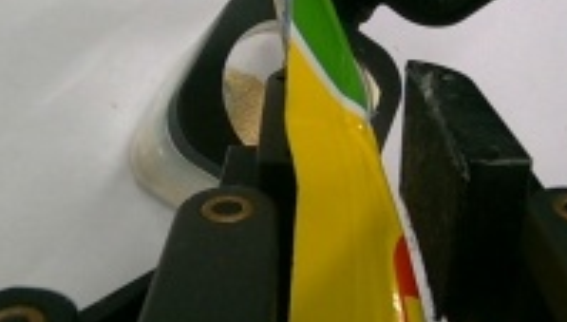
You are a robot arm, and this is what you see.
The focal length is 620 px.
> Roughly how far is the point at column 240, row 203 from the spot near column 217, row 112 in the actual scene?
12.6 centimetres
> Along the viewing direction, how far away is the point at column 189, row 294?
6.3 centimetres
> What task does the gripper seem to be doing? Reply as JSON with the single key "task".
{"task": "holding or moving a colourful packet near a container"}
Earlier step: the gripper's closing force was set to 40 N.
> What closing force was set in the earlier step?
40 N
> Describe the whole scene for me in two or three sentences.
A shiny, brightly coloured packet sits between the black jaws of a gripper. Behind it, on a pale surface, is a see-through container with a dark top and something beige visible through the opening.
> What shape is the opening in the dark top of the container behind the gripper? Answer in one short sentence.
The opening looks rounded, like an oval.
